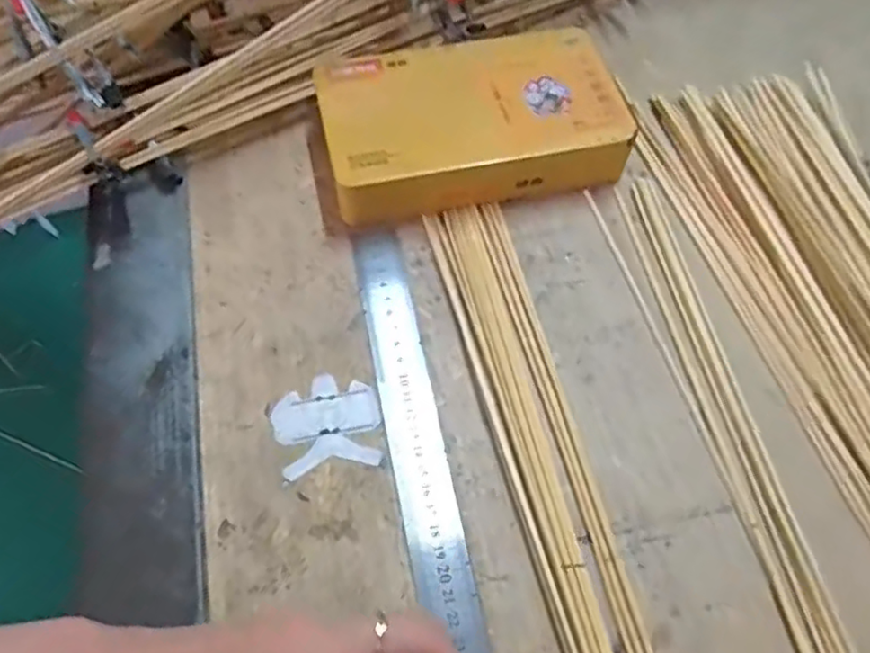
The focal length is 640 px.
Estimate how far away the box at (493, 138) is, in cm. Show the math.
Edge pixels: (327, 149), (623, 96)
Real size ≈ 19.1 cm
Apparent size = √((623 - 327)² + (149 - 96)²) = 301 px
Distance from the camera = focal length · real size / apparent size = 640 · 19.1 / 301 = 40.6 cm
